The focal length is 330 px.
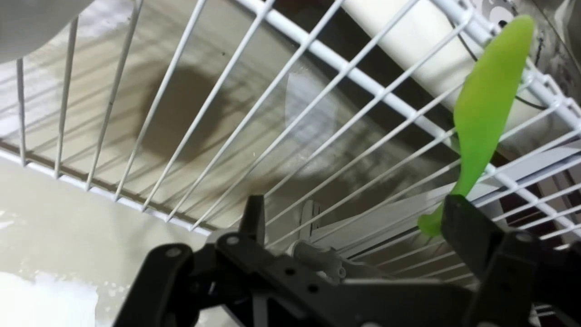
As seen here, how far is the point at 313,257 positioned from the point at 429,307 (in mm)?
232

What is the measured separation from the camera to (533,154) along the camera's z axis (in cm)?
20.3

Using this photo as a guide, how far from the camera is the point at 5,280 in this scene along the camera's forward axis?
0.267 m

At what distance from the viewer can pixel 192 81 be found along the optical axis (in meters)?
0.482

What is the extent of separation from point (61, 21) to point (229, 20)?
1.686 ft

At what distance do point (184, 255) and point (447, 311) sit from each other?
0.077 meters

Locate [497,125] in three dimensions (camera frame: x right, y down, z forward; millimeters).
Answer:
(105, -21, 171)

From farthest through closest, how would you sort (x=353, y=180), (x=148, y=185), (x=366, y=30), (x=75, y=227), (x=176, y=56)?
(x=353, y=180) → (x=148, y=185) → (x=366, y=30) → (x=75, y=227) → (x=176, y=56)

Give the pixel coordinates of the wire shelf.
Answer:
[364, 81]

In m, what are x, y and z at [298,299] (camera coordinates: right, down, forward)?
(0.001, 0.033, 0.081)

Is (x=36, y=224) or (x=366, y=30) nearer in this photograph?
(x=36, y=224)

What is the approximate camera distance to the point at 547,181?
230 mm

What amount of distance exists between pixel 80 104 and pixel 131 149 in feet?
0.233

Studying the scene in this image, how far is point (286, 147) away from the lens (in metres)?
0.528

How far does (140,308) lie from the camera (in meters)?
0.084

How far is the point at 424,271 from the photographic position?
0.346m

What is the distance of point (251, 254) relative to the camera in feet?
0.351

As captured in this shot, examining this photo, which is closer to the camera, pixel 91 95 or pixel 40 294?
pixel 40 294
